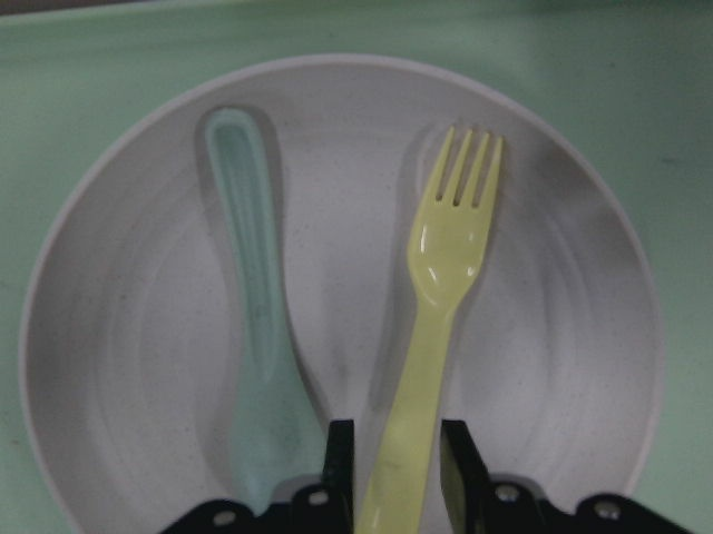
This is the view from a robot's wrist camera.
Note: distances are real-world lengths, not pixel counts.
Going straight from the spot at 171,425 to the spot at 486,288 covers 12.1 cm.
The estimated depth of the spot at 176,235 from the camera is 17.1 cm.
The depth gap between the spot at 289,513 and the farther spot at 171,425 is 7.4 cm.
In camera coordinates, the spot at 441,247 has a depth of 16.8 cm.
